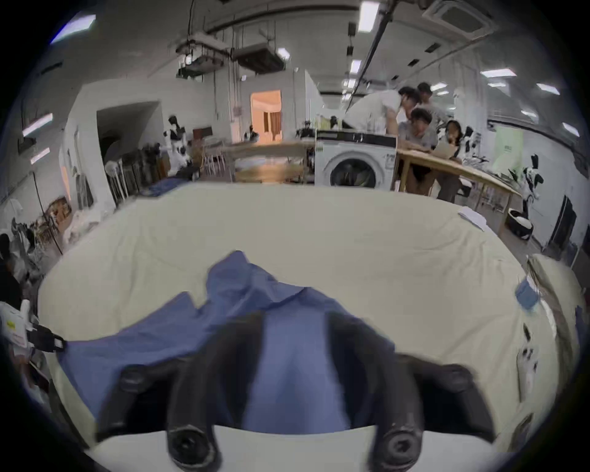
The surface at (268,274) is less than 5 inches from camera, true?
no
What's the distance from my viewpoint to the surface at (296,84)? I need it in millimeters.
4320 millimeters
